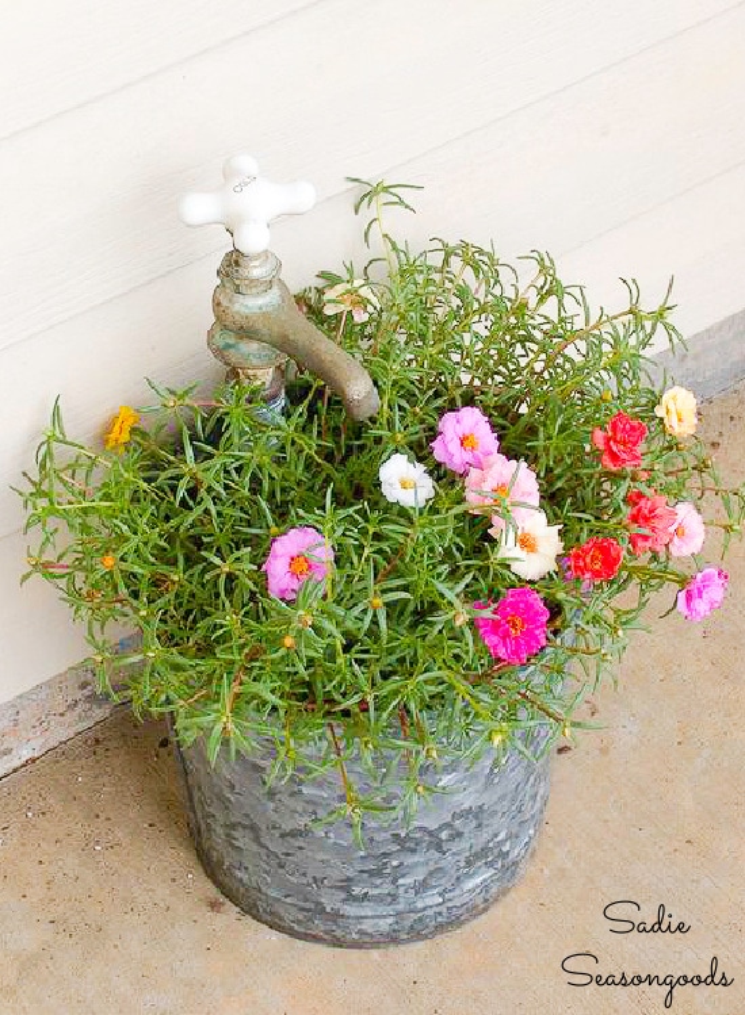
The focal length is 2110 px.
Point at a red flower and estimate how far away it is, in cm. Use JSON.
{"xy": [650, 521], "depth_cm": 137.2}
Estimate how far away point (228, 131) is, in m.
1.398
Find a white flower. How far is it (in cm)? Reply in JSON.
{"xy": [531, 547], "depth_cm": 135.2}
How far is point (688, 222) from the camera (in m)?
1.819
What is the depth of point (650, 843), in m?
1.651
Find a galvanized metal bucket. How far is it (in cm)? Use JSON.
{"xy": [390, 861], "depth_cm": 148.6}
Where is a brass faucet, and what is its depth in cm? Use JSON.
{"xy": [267, 297], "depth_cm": 138.1}
